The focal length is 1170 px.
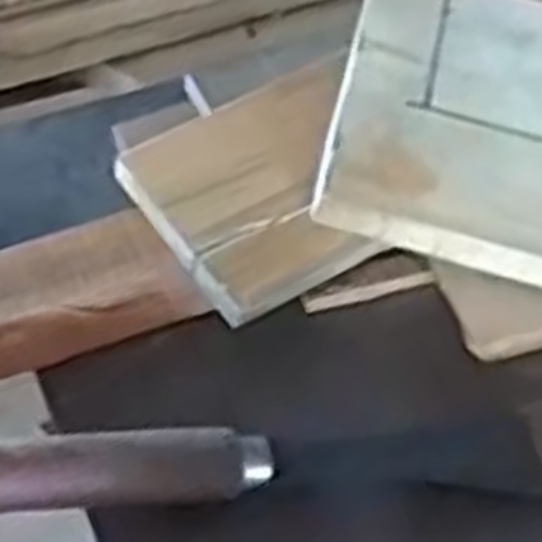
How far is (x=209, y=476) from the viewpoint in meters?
0.48

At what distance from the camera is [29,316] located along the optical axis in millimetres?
532

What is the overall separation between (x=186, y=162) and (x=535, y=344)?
182 mm

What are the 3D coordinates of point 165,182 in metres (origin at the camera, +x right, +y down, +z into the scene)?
(-0.050, -0.042, 0.556)

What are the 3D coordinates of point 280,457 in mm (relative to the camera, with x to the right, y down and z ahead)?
(3, 78, 498)

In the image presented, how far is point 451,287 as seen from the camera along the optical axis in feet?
1.81

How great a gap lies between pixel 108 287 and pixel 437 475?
0.17m

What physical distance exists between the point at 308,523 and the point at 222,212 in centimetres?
15.0

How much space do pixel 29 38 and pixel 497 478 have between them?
3.591 ft

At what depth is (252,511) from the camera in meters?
0.49

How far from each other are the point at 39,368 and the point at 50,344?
1.2 cm

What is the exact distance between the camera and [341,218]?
537mm

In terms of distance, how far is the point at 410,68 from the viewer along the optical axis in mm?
558

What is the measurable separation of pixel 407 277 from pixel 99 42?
38.90 inches

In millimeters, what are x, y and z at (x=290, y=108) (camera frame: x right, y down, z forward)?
(9, -81, 584)

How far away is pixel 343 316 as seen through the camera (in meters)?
0.57

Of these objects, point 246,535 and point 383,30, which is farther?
point 383,30

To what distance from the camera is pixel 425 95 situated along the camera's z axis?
554 mm

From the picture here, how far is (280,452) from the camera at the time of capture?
499 millimetres
